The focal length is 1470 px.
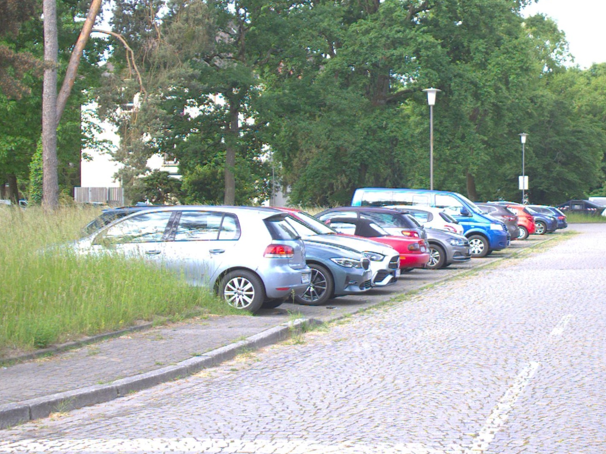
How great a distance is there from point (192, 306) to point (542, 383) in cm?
626

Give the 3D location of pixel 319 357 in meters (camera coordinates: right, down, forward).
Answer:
(0.17, 1.33, 15.09)

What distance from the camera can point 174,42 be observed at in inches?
2789

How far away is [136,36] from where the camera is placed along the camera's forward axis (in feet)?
228

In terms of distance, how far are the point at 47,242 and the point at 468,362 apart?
4.45 metres

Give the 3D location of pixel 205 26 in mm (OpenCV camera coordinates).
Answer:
(-4697, -9651, 70942)

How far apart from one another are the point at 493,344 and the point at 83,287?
456 centimetres

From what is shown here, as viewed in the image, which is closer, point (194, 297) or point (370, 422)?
point (370, 422)

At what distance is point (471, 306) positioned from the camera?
72.5ft

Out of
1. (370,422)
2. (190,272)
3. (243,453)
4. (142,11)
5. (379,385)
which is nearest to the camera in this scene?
(243,453)

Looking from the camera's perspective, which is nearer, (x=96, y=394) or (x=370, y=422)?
(x=370, y=422)

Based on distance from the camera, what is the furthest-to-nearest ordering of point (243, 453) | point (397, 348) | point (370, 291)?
point (370, 291), point (397, 348), point (243, 453)

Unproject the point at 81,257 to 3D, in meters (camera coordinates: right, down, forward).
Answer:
(-2.45, 0.33, 16.21)

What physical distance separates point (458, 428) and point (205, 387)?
10.9ft

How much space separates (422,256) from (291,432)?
64.0 ft

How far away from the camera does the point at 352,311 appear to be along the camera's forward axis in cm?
2151

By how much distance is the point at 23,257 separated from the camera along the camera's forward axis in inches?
593

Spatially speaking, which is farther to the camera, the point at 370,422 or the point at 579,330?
the point at 579,330

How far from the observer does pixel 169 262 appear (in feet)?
65.0

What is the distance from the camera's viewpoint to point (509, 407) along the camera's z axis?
1099cm

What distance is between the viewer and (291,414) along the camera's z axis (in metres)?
11.0

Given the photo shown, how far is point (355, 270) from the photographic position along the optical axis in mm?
22031

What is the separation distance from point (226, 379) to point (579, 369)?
3276mm
